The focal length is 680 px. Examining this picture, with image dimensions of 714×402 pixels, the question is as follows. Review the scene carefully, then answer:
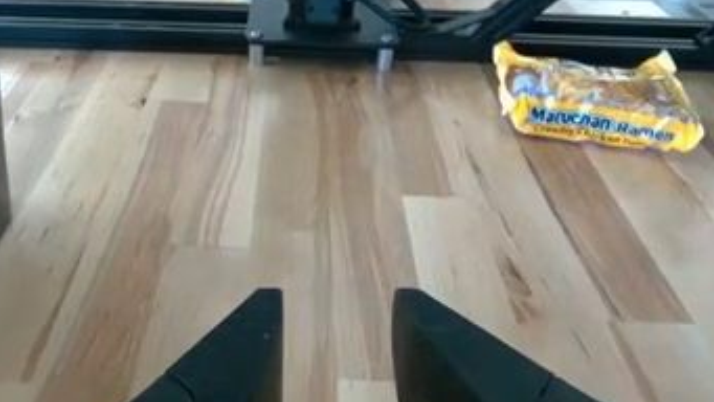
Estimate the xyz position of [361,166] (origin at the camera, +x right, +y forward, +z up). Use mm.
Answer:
(1, 444, 22)

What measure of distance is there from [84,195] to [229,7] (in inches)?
11.49

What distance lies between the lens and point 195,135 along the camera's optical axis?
0.461m

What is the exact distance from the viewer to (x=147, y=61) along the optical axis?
21.77 inches

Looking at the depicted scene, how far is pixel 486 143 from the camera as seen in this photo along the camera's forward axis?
48.4cm

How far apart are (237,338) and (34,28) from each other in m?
0.566

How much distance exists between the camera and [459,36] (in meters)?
0.585

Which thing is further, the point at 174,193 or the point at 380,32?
the point at 380,32

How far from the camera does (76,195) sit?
391 millimetres

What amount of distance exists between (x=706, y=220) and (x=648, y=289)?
3.50 inches

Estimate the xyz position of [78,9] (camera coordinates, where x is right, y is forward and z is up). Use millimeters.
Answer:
(-255, 597, 176)

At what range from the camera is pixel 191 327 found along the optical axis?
1.030ft

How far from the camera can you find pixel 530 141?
0.491 metres

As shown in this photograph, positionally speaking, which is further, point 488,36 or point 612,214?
point 488,36

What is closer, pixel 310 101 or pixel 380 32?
pixel 310 101

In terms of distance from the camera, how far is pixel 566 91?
47.5 cm

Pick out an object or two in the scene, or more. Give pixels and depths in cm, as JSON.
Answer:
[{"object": "lone yellow packet", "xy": [595, 103], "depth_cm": 47.2}]

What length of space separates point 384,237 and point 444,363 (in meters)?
0.303
